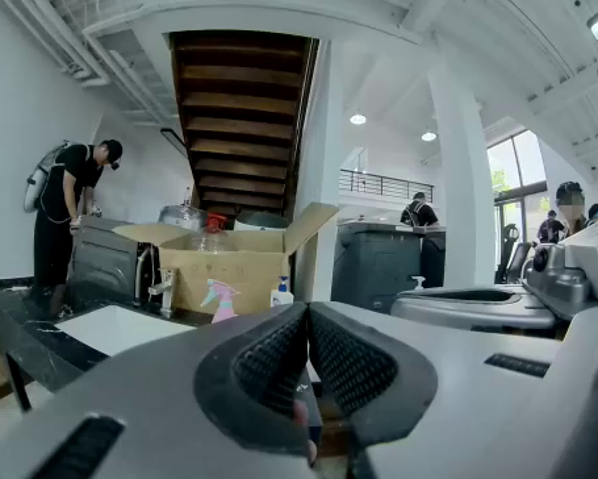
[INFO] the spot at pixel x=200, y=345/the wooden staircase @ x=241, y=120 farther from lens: The wooden staircase @ x=241, y=120
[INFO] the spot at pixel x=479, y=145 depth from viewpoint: 36.0 in
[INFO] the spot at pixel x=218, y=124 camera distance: 71.7 in
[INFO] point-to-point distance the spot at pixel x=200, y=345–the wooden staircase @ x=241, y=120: 89.9 in
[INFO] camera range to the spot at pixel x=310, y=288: 40.8 in
